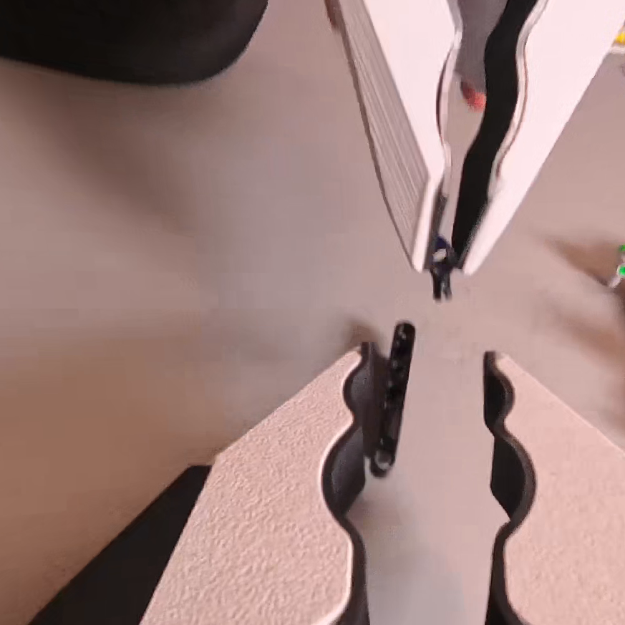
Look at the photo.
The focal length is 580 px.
[request] Depth reading at pixel column 439, row 333 (cm)?
[reply] 21 centimetres
[request] Camera distance of pixel column 349, row 543 (cm)?
[reply] 8 centimetres
[request] Please compare pixel column 451, row 250 and pixel column 205, row 261 and say which is nearer to the camera.
[reply] pixel column 451, row 250
[request] Pixel column 545, row 403 is how far from the camera (cm)?
[reply] 10 centimetres
[request] Pixel column 207, row 97 — depth (cm)?
[reply] 29 centimetres
